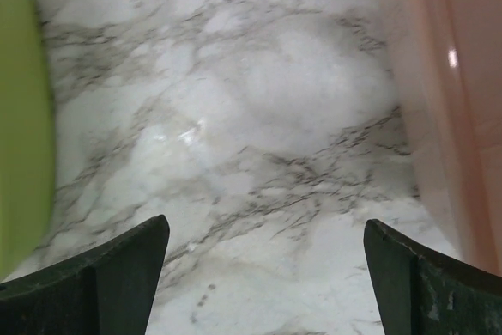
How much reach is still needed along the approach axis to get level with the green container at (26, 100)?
93 mm.

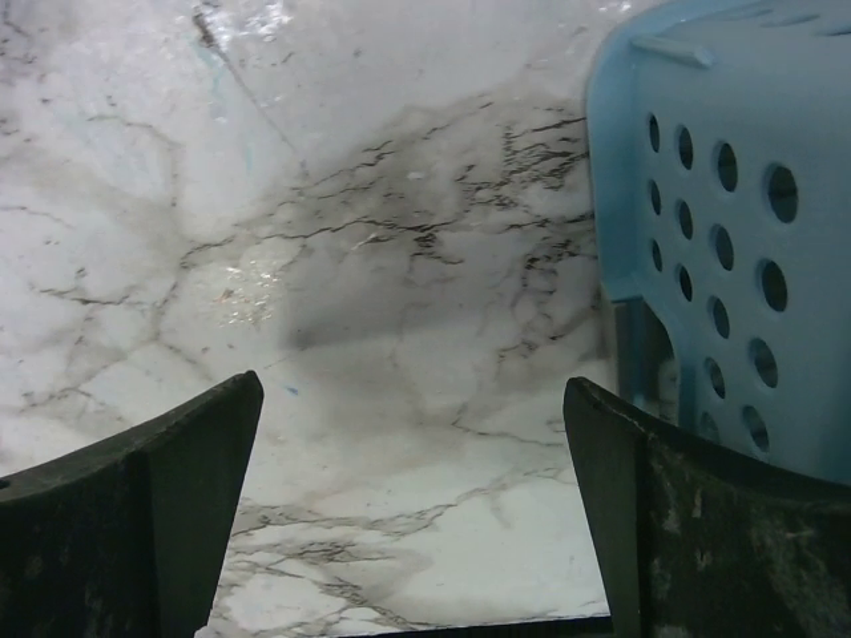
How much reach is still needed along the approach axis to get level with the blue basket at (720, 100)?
5 mm.

